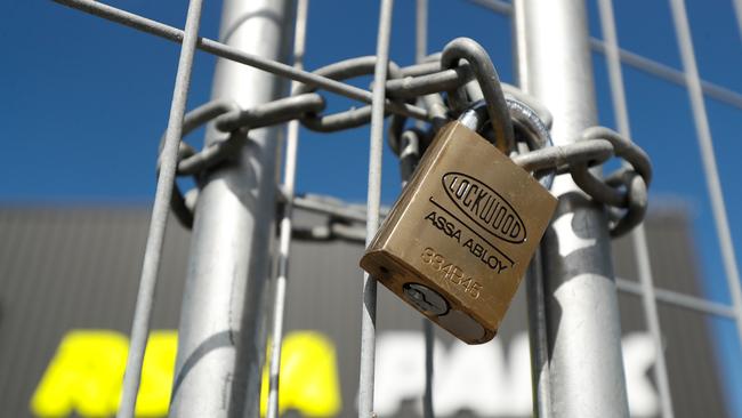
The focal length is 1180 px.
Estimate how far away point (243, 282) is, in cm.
42.1
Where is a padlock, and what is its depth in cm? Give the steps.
Pixel: (461, 231)
Endpoints: (438, 324), (482, 103)
Span in pixels = sqrt((482 - 438)^2 + (324 - 103)^2) = 225 px
Actual span ≈ 7.2 cm
Depth = focal length * actual span / span in pixels = 1180 * 7.2 / 225 = 37.8 cm
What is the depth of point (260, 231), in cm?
43.5
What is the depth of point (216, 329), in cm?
41.0
